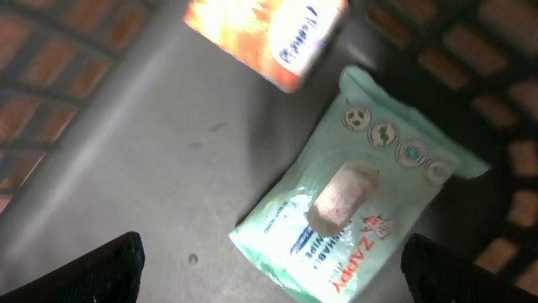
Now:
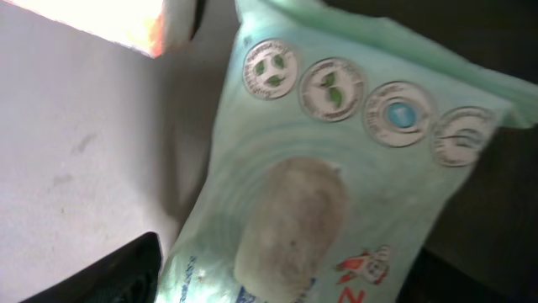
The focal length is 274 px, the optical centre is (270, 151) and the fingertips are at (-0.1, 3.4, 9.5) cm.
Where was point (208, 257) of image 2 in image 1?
[294, 201]
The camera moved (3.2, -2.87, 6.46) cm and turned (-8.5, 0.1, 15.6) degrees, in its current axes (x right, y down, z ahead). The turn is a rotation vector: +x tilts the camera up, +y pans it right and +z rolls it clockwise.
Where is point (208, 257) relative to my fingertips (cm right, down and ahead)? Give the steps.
Match in image 1: (294, 201)
Lens distortion: small
Without the rotation = (294, 201) rotated by (8.5, -0.1, -15.6) degrees = (300, 152)
Shift in y = 152 - 257 = -105 px
Pixels from centre = 152 - 151 = 1 px
Depth = (focal length · move down - pixels from centre · move ahead) / shift = (274 · (-2.87) - 1 · 6.46) / (-105) = (-786.38 - 6.46) / (-105) = -792.84 / (-105) = 7.6 cm
Right of the camera = (x - centre x) · depth / focal length = (208 - 270) · 7.6 / 274 = -1.7 cm
Down from the camera = (y - centre y) · depth / focal length = (257 - 151) · 7.6 / 274 = 2.9 cm
Offset = (right, down, depth) - fingertips = (-1.7, 2.9, 7.6) - (-0.1, 3.4, 9.5) = (-1.6, -0.5, -1.9) cm
Between the fingers? maybe
